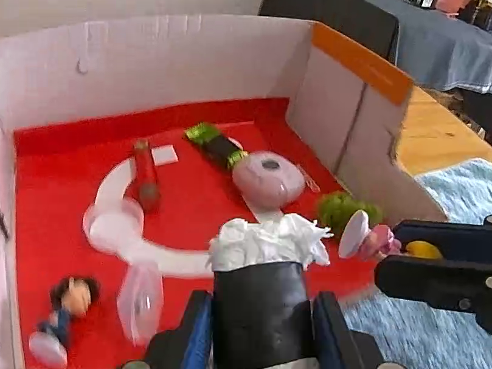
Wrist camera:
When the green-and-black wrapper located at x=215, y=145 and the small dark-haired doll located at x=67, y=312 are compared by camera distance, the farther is the green-and-black wrapper.
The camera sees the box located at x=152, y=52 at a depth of 263 millimetres.
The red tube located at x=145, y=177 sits 256 millimetres from the camera.
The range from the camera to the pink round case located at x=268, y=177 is 261 millimetres.
